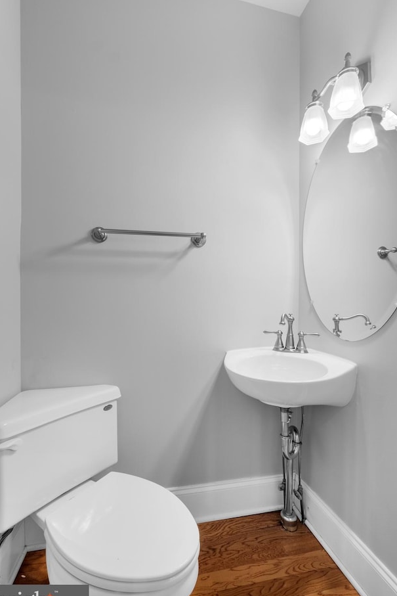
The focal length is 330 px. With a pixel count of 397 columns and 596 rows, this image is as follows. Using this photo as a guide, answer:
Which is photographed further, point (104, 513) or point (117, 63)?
point (117, 63)

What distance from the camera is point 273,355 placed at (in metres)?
1.49

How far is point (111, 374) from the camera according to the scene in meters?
1.43

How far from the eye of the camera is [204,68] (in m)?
1.52

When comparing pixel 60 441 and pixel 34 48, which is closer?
pixel 60 441

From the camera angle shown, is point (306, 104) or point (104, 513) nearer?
point (104, 513)

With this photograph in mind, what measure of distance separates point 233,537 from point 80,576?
2.84 ft

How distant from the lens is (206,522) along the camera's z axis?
60.3 inches

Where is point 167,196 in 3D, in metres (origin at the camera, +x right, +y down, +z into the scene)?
(-0.14, -0.46, 1.48)

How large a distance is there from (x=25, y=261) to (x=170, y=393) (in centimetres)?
84

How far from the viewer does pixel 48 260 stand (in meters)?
1.36

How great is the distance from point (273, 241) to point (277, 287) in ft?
0.74

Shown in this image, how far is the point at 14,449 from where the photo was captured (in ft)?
3.27

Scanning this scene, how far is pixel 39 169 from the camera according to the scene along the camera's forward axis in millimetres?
1340

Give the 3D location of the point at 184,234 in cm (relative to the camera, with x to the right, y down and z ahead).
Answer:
(-6, -27, 142)

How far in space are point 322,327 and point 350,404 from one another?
0.35 metres

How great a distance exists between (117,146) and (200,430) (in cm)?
133

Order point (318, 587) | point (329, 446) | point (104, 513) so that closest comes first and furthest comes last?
point (104, 513) < point (318, 587) < point (329, 446)

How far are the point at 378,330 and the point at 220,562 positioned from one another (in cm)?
110

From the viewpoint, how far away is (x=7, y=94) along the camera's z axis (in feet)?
3.91

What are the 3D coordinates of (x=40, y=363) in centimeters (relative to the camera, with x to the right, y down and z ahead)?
(-65, 27, 135)

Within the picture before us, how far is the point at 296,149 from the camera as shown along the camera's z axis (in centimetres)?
165

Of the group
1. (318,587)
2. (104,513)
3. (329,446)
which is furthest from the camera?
(329,446)
